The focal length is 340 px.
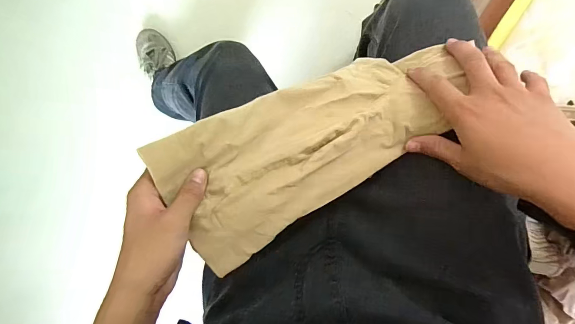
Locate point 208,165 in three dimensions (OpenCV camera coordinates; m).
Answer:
(-0.075, 0.003, 0.327)

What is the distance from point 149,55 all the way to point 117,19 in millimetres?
127

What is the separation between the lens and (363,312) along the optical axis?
12.91 inches

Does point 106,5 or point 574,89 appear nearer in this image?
point 574,89

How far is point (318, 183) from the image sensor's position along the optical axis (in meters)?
0.32

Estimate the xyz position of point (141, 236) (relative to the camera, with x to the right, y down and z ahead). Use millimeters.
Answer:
(-118, 60, 276)

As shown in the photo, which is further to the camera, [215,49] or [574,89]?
[215,49]

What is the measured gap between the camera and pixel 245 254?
1.047 ft

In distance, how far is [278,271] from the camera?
1.139ft

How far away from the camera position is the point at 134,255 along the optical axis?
0.888 feet

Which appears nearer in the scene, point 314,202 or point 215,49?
point 314,202

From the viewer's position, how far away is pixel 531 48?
1.314ft

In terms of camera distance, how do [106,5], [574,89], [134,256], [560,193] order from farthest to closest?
1. [106,5]
2. [574,89]
3. [134,256]
4. [560,193]

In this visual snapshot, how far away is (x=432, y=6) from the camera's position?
0.37 m

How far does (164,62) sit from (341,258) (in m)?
0.76

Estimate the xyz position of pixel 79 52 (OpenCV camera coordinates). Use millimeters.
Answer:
(-487, -257, 800)

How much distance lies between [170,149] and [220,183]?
54 millimetres

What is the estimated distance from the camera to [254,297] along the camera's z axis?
34.2 cm

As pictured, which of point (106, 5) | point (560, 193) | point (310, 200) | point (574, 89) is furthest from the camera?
point (106, 5)

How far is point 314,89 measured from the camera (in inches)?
13.66

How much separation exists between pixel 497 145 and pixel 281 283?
23.1cm

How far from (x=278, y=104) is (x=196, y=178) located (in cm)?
10.9

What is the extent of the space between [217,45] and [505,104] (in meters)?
0.41
